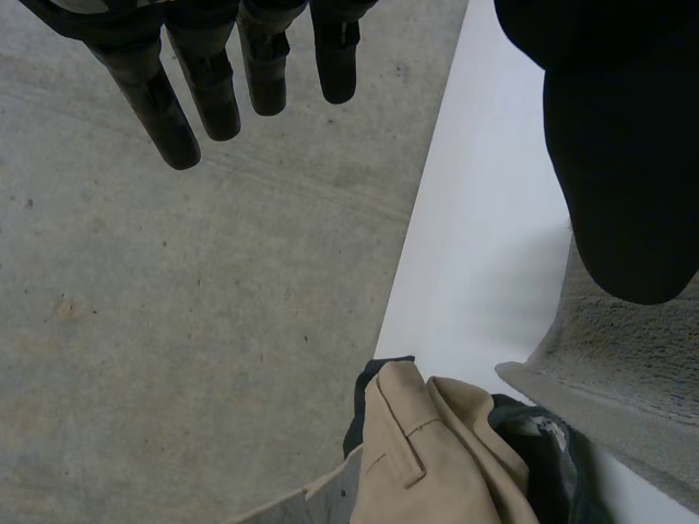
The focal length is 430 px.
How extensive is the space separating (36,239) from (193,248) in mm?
193

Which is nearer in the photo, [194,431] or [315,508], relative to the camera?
[315,508]

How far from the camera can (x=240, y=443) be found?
578 millimetres

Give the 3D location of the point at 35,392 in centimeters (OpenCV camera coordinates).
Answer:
(-39.6, 16.0, 53.4)

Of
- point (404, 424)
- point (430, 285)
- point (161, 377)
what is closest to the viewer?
point (404, 424)

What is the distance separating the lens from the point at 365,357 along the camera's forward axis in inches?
24.20

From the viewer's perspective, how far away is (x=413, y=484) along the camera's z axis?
0.182 meters

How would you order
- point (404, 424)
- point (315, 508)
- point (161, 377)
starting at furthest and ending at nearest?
1. point (161, 377)
2. point (315, 508)
3. point (404, 424)

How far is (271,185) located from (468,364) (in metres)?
0.387

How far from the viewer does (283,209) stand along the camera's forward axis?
60.3 centimetres

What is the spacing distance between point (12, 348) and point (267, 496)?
0.378m

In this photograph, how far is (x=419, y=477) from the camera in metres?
0.180

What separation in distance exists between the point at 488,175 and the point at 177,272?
1.349ft

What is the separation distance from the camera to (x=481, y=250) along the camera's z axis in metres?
0.368

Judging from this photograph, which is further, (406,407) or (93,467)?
(93,467)

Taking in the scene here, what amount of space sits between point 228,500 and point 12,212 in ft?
1.534

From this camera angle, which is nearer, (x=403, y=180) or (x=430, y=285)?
(x=430, y=285)

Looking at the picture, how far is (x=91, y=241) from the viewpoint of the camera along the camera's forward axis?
554 mm

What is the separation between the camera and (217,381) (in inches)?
22.68

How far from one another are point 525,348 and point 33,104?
2.117 ft

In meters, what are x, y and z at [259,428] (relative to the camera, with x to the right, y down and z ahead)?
(-0.124, 0.223, 0.584)

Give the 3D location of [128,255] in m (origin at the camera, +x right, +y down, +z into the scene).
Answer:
(-0.293, -0.013, 0.562)

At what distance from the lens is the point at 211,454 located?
57.0cm
